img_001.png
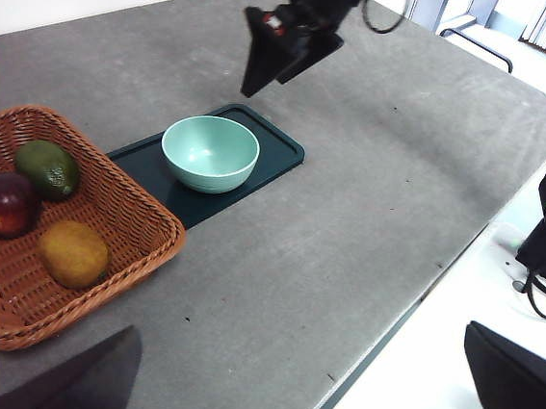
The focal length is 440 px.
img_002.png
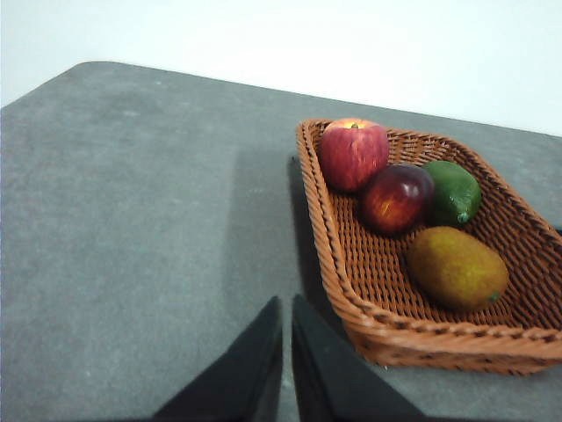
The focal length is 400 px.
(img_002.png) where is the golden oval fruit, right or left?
Right
